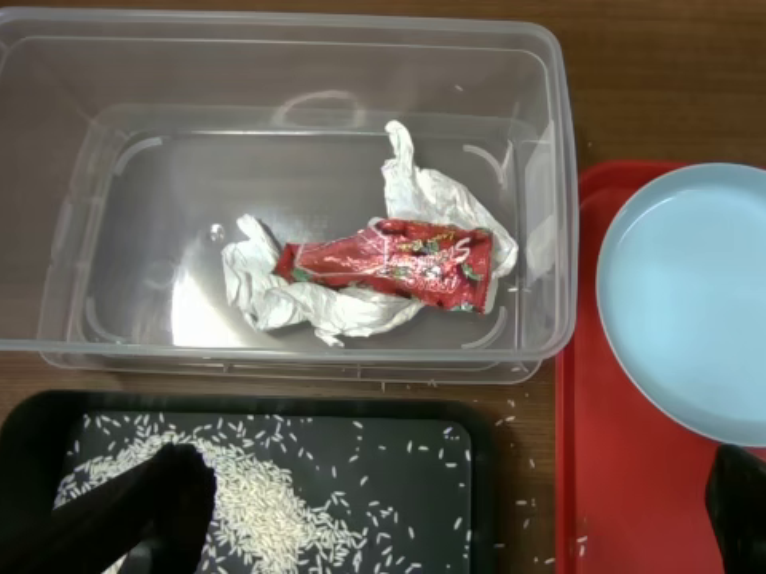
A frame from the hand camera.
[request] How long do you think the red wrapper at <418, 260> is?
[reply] 136 mm
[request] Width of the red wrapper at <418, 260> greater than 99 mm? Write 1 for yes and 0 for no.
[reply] 0
